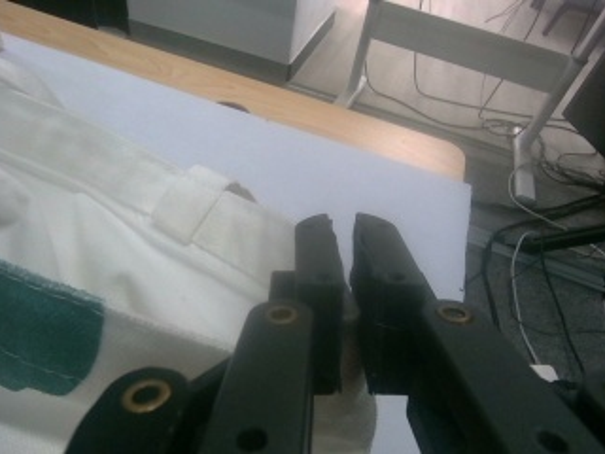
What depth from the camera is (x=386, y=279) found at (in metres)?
0.078

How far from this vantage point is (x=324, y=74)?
183.3 cm

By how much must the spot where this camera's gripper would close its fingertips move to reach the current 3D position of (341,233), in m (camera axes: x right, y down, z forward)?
(0.019, -0.001, 0.194)

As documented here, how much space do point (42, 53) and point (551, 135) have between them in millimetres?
1952

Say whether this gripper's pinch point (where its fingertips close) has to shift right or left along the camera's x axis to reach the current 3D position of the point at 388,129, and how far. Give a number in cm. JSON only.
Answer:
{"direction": "right", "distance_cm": 8.6}

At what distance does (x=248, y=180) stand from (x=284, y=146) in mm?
59

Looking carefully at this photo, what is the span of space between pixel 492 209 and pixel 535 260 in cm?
23.1

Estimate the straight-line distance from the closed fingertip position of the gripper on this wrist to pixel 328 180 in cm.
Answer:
23.8

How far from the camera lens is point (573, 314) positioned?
113.2 cm

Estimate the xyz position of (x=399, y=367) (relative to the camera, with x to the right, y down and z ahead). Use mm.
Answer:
(19, 27, 79)

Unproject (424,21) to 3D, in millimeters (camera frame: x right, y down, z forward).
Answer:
(447, -751, 1492)

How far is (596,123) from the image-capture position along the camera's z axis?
1547mm

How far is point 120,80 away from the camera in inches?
15.90

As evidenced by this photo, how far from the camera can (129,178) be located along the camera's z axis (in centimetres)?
22.3

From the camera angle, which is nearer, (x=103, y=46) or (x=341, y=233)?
(x=341, y=233)

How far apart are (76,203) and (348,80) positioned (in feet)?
5.256

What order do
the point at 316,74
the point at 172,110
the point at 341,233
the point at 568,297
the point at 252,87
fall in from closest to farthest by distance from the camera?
the point at 341,233 → the point at 172,110 → the point at 252,87 → the point at 568,297 → the point at 316,74

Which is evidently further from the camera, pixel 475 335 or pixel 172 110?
pixel 172 110

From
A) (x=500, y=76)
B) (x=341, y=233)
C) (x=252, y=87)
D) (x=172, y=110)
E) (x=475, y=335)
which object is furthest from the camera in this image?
(x=500, y=76)

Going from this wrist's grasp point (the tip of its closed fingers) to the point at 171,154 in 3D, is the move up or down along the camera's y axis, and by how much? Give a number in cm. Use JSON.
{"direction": "up", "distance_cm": 6.7}

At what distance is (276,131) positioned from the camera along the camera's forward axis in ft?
1.260

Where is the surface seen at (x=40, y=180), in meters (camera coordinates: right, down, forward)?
(-0.145, -0.026, 0.227)

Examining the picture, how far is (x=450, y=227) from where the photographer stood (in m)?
0.328

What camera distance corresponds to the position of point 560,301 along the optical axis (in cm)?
115.9

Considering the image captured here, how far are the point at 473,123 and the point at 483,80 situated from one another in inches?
18.24
